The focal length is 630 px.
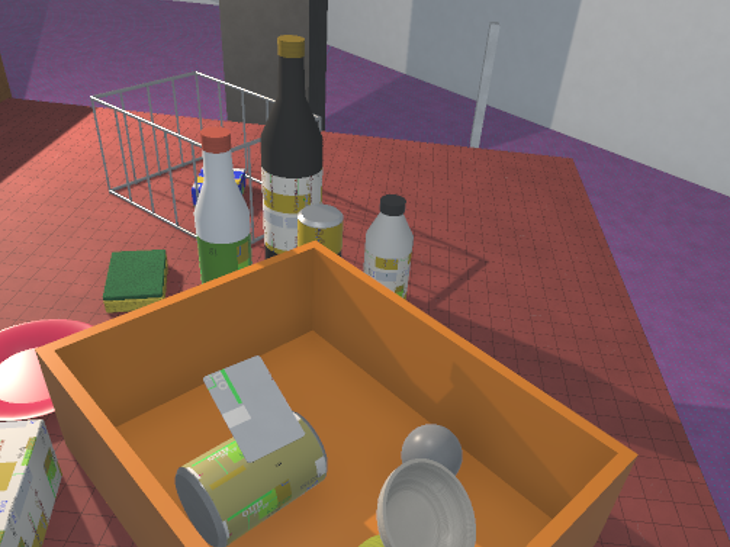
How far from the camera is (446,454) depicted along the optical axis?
55.4 cm

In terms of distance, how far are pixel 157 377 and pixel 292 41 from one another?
38.8 centimetres

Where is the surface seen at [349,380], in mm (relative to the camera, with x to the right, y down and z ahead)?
(-17, 120, 697)

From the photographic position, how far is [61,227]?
934 millimetres

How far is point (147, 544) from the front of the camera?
1.600ft

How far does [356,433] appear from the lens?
634mm

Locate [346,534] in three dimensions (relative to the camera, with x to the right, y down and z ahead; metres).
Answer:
(-0.016, 0.226, 0.537)

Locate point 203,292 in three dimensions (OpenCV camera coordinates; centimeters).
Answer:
(-15.6, 1.9, 62.4)

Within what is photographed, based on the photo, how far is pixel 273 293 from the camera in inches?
27.24

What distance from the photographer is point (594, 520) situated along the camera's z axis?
0.480 metres

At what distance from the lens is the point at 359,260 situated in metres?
0.909

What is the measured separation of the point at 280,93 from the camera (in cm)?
74.4

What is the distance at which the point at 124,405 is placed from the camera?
24.38 inches
